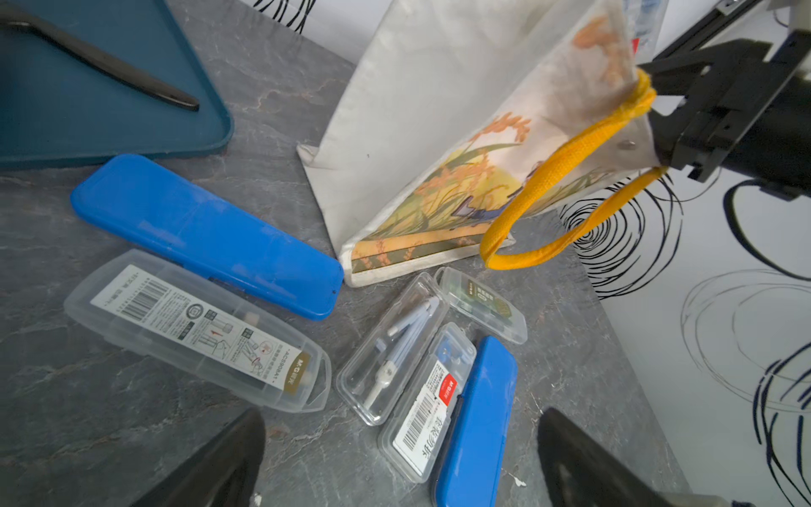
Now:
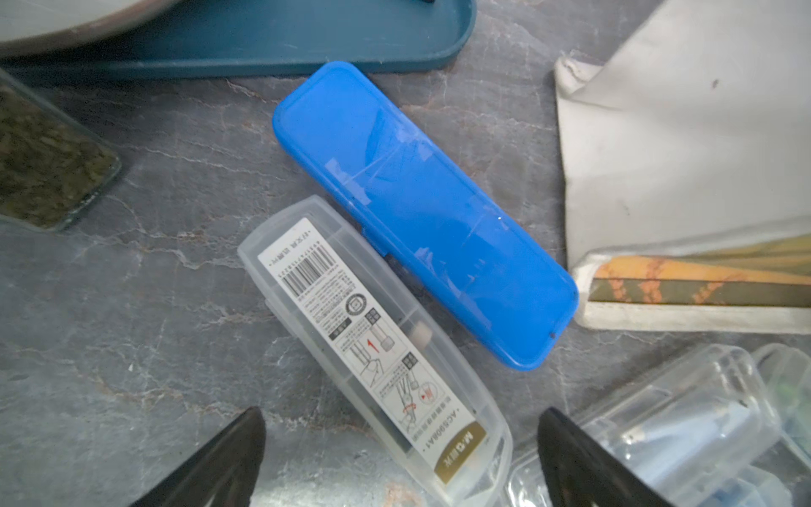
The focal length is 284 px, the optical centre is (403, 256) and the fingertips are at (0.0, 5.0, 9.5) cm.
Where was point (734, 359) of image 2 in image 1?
[424, 277]
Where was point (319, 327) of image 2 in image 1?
[167, 335]
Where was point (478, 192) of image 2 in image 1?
[266, 225]
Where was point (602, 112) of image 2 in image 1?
[329, 171]
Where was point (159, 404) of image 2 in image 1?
out of view
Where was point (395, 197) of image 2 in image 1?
[205, 238]
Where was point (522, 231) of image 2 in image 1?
[302, 243]
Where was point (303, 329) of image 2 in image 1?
[152, 341]
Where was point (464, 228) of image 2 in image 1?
[262, 247]
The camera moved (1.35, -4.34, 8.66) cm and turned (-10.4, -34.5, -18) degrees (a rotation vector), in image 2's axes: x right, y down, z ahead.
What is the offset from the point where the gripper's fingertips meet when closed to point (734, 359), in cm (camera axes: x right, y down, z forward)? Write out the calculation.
Same point in image 1: (424, 277)
Lens distortion: small
Corrected for the turn = (424, 277) rotated by (10.4, 34.5, 18) degrees = (626, 263)
Shift in x = 626 - 734 = -108 px
Pixels from centre = 626 - 403 = 223 px
Depth = (focal length × move right - pixels from centre × move ahead) / shift = (284 × 1.35 - 223 × 8.66) / (-108) = (383.4 - 1931.18) / (-108) = -1547.78 / (-108) = 14.3 cm
Right of the camera ≈ 16.8 cm
Down from the camera ≈ 4.9 cm
From the fingertips = (right, down, depth) - fingertips = (16.8, 4.9, 14.3) - (0.0, 5.0, 9.5) = (16.8, -0.1, 4.8) cm
Is that point where the fingertips would close? no
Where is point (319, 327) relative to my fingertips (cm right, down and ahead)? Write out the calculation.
Same point in image 1: (167, 335)
Lens distortion: small
Corrected for the turn = (167, 335) rotated by (10.4, 34.5, 18) degrees = (375, 235)
Shift in y = 235 - 327 = -92 px
Pixels from centre = 235 - 256 = -21 px
Depth = (focal length × move down - pixels from centre × move ahead) / shift = (284 × (-4.34) - (-21) × 8.66) / (-92) = (-1232.56 - (-181.86)) / (-92) = -1050.7 / (-92) = 11.4 cm
Right of the camera ≈ -3.4 cm
Down from the camera ≈ 2.7 cm
From the fingertips = (right, down, depth) - fingertips = (-3.4, 2.7, 11.4) - (0.0, 5.0, 9.5) = (-3.4, -2.3, 1.9) cm
Is that point where the fingertips would close? no
